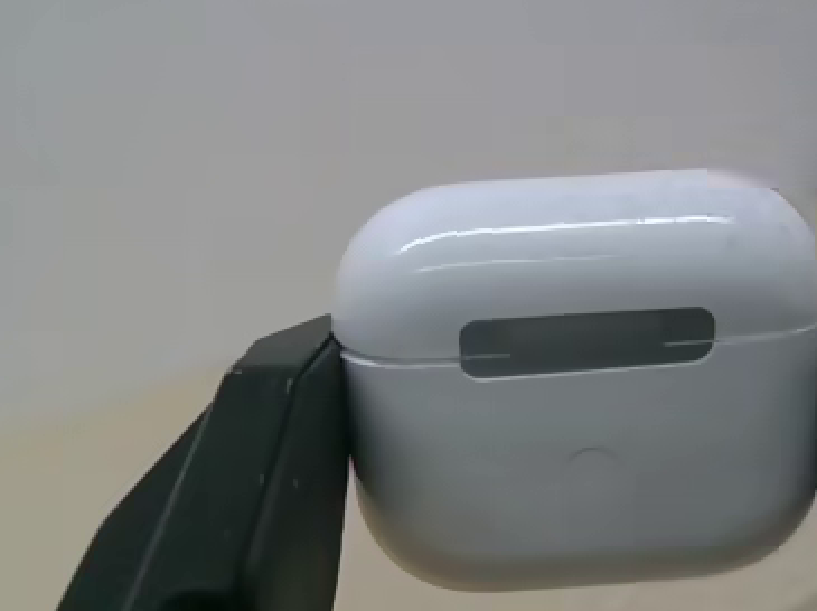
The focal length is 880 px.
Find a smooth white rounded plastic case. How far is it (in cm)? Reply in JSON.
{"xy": [580, 377], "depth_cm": 8.6}
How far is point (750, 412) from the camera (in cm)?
8.7
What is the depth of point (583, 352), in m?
0.086
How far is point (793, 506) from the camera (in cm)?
8.9
